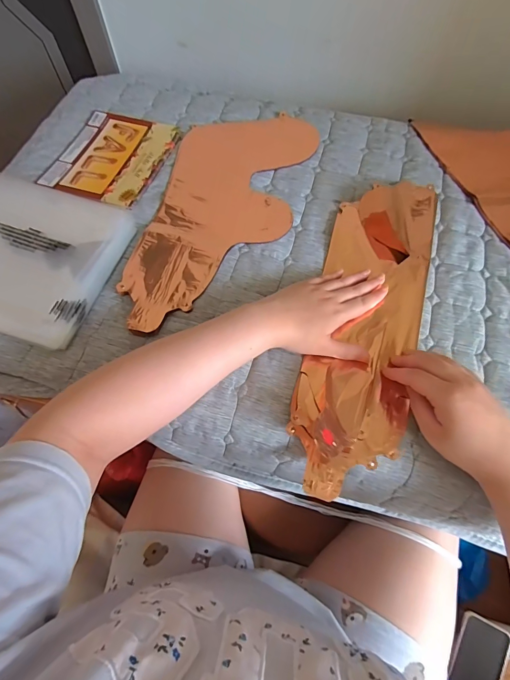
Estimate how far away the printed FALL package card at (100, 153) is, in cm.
57.7
